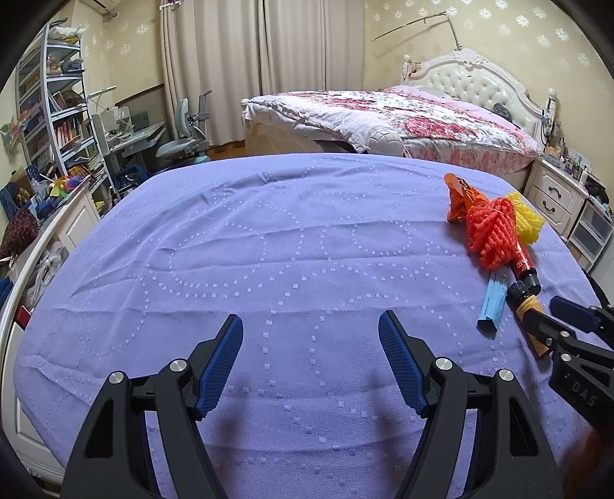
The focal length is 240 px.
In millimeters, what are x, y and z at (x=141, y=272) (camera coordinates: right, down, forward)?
(-166, 15, 188)

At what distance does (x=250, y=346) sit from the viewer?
0.463ft

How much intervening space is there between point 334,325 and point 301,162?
0.28 meters

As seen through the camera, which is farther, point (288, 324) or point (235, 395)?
point (288, 324)

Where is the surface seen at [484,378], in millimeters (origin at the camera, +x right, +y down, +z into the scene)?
(68, 47, 64)

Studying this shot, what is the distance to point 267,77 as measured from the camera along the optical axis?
6.717 ft

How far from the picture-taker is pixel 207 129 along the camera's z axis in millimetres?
2237

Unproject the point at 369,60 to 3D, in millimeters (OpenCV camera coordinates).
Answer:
(818, -2741, 2332)

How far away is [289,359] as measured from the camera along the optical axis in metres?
0.14

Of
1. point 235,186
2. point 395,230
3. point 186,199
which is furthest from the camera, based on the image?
point 235,186

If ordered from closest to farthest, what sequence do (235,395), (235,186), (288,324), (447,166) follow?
(235,395) < (288,324) < (235,186) < (447,166)

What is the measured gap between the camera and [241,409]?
11.1 centimetres

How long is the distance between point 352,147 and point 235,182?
0.41m

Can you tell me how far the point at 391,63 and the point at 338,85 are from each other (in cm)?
84.9

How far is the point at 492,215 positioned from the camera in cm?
17.2

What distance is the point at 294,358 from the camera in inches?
5.33

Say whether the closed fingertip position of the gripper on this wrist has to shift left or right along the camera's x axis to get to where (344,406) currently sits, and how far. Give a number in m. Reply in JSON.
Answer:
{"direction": "right", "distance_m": 0.020}

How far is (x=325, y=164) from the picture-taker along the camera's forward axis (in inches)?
13.47

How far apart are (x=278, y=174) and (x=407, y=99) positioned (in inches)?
75.78

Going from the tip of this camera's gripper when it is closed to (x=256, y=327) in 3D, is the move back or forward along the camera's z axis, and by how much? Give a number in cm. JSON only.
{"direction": "forward", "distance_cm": 2.1}

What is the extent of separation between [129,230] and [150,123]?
2710 mm

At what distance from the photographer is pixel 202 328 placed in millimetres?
150

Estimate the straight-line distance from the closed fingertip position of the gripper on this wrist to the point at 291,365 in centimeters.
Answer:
3.2

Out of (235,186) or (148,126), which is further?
(148,126)

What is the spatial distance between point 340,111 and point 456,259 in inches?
26.39

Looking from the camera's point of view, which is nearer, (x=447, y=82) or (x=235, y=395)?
(x=235, y=395)

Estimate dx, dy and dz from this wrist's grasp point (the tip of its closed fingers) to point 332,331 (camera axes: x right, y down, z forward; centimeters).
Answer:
(1.5, 1.3, 1.8)
